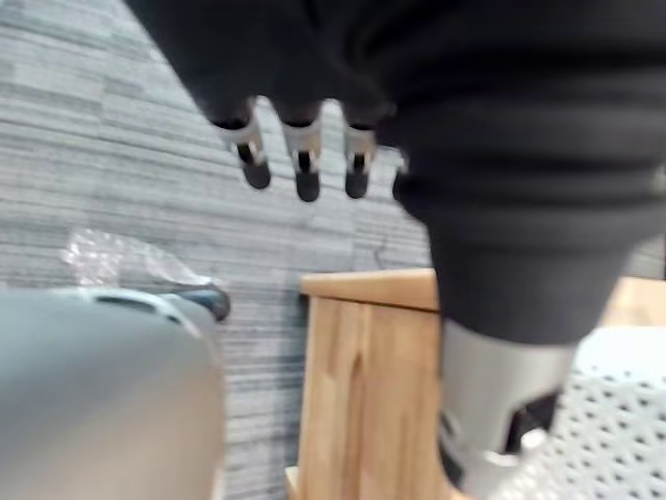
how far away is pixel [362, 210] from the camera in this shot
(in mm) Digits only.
656
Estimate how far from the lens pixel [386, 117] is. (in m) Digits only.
0.062
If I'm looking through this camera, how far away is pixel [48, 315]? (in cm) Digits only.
13.9
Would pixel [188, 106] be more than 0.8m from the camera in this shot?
No
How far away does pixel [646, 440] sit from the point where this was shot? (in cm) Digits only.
17.5
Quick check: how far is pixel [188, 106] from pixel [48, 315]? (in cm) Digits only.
51.1
